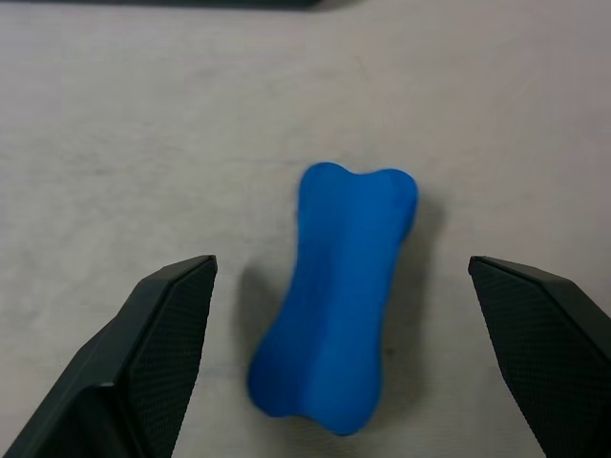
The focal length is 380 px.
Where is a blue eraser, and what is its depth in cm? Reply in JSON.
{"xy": [317, 360], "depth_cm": 9.3}
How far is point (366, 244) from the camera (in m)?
0.108
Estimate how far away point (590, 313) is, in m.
0.065
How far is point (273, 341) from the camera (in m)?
0.102
